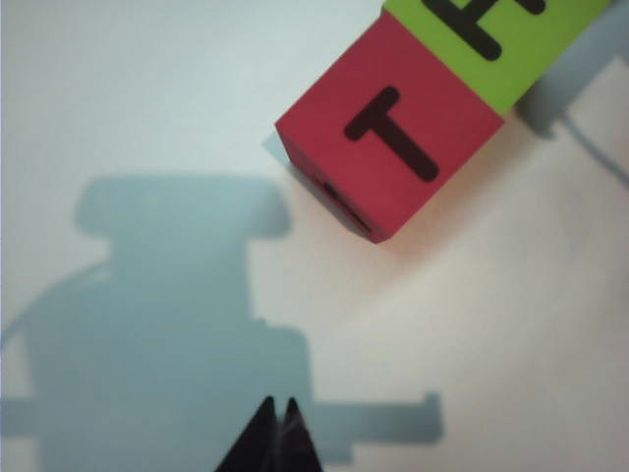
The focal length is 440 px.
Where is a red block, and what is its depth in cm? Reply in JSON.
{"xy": [389, 123], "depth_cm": 13.5}
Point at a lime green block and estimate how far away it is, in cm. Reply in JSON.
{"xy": [532, 39], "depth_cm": 13.5}
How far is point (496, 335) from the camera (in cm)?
18.1
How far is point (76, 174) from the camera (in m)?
0.188
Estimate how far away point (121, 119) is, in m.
0.189
